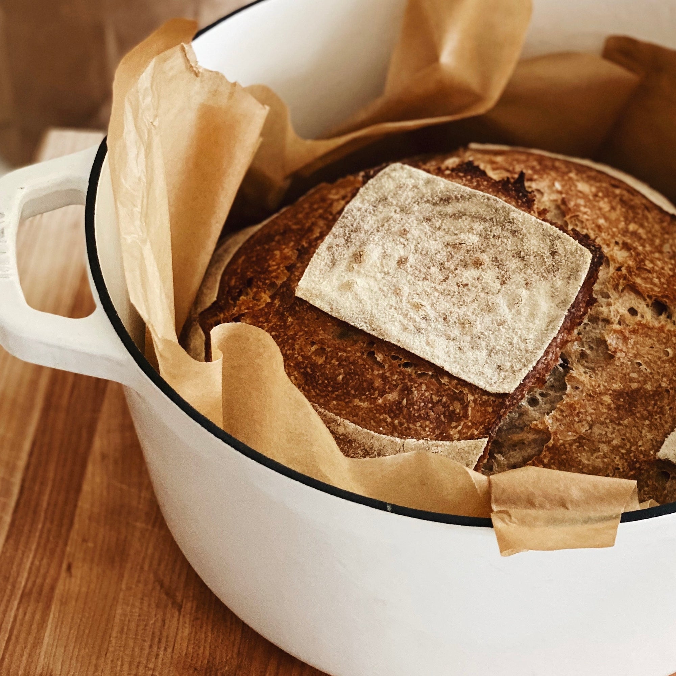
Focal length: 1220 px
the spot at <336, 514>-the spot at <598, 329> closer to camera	The spot at <336, 514>
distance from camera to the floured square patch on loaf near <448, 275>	0.450 m
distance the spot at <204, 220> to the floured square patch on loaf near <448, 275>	0.099 m
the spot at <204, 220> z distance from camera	0.474 m
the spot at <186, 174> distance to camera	0.461 m
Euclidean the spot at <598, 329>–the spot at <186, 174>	0.165 m
